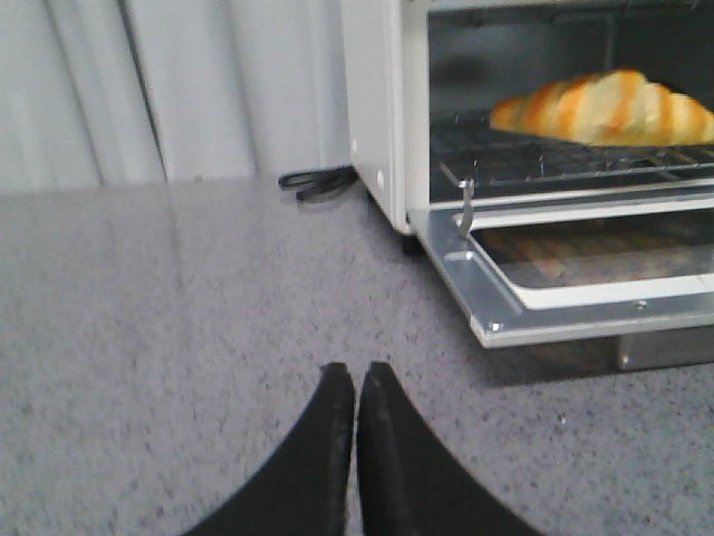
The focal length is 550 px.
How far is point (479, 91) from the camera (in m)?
0.538
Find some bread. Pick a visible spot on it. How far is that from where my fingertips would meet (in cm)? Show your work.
Where the fingertips would meet: pixel (355, 402), depth ≈ 11.6 cm
Bread: pixel (608, 108), depth ≈ 37.0 cm
Ahead = object depth − fingertip depth = 37.0 − 11.6 = 25.4 cm
Right of the fingertips ≈ 16.8 cm
Down from the fingertips ≈ -12.4 cm
Distance = √(ahead² + right² + down²) = √(25.4² + 16.8² + (-12.4)²) = 32.9 cm
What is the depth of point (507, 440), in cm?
23.4
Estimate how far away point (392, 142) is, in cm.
36.7
